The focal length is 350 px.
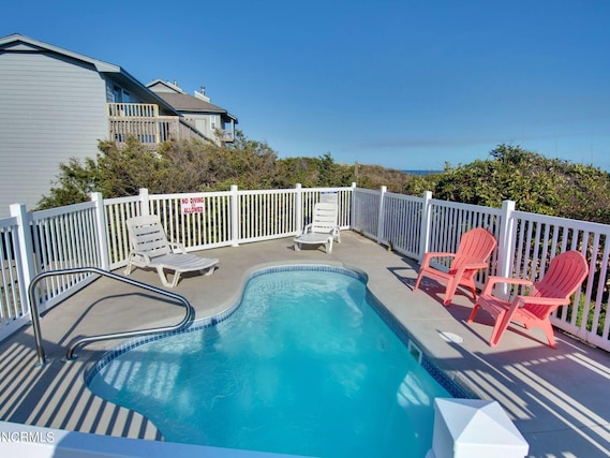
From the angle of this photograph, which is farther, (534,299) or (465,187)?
(465,187)

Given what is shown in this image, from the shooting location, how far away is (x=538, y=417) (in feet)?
7.88

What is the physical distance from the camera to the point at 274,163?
12176mm

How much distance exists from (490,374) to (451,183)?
4.70 m

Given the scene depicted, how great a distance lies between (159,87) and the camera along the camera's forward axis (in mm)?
24451

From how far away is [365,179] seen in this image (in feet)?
49.8

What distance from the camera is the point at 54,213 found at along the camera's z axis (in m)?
4.17

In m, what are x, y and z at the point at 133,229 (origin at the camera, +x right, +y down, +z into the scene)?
(-2.59, 0.00, 5.29)

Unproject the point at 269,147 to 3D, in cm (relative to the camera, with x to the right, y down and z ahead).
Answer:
(-121, -278, 1202)

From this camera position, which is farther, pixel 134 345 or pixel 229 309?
pixel 229 309

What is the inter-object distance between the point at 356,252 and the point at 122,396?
16.0 feet

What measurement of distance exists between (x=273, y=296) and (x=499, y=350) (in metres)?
3.17

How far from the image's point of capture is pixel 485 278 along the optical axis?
4.79 m

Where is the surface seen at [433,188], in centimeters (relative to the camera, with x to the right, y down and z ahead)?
(282, -90, 778)

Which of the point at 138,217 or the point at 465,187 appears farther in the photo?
the point at 465,187

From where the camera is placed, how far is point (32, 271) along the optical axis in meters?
3.78

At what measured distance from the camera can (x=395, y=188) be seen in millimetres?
11297

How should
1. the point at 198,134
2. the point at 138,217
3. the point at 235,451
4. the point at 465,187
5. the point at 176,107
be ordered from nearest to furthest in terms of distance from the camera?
1. the point at 235,451
2. the point at 138,217
3. the point at 465,187
4. the point at 198,134
5. the point at 176,107

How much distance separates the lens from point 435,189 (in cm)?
759

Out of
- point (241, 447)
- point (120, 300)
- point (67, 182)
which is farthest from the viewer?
point (67, 182)

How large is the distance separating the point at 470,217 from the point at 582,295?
1605 mm

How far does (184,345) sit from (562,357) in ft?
12.1

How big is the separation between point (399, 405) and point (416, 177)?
277 inches
